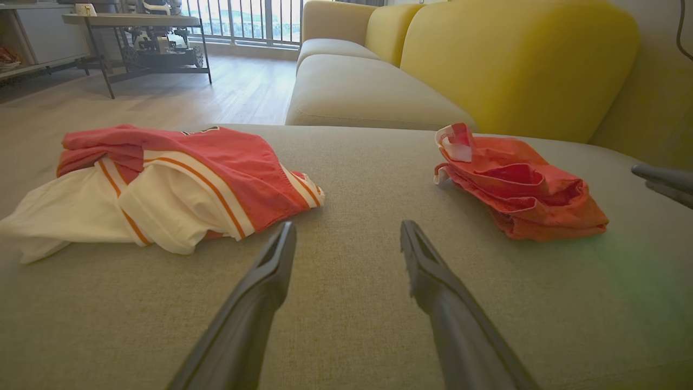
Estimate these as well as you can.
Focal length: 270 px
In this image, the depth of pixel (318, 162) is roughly 0.37 m.
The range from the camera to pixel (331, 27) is 2.39 m.
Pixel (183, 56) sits 2.20 m from the camera.
